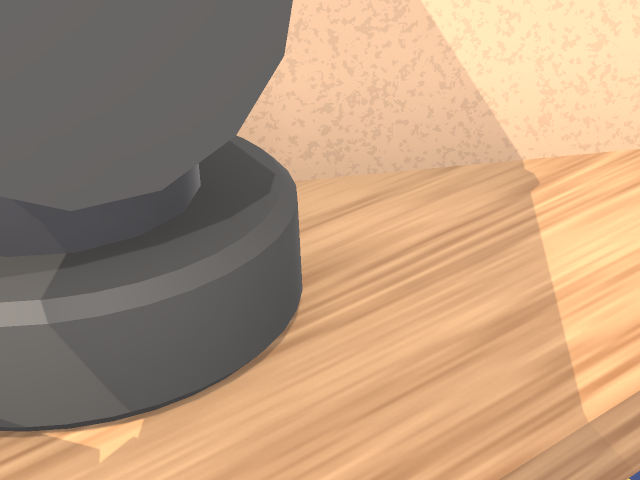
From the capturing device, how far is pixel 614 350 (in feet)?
0.958

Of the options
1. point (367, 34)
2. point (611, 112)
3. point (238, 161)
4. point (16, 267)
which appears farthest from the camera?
point (611, 112)

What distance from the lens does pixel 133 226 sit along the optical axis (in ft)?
0.923

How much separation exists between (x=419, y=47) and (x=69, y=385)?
181mm

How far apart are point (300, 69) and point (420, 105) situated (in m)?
0.044

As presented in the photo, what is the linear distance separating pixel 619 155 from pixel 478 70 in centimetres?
6.2

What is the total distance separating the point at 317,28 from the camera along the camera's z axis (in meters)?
0.376

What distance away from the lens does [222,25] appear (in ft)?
0.837

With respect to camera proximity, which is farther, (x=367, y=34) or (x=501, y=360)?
(x=367, y=34)

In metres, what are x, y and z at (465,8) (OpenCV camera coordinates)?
(0.048, -0.077, 0.380)

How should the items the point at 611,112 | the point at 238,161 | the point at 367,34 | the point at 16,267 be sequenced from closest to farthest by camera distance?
the point at 16,267
the point at 238,161
the point at 367,34
the point at 611,112

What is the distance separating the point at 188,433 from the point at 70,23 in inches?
3.82

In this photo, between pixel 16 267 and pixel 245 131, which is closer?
pixel 16 267

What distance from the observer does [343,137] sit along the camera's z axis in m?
0.394

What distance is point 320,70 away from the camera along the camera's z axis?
38.3 centimetres

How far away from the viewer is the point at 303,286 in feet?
1.081

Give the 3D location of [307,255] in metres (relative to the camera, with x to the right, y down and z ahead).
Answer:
(-0.004, 0.005, 0.347)

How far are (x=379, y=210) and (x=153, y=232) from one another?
0.355ft

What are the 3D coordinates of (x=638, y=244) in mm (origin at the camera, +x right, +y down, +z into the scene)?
(96, 1, 345)

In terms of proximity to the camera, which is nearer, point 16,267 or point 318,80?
point 16,267

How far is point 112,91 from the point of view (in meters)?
0.249

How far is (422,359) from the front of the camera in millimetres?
292
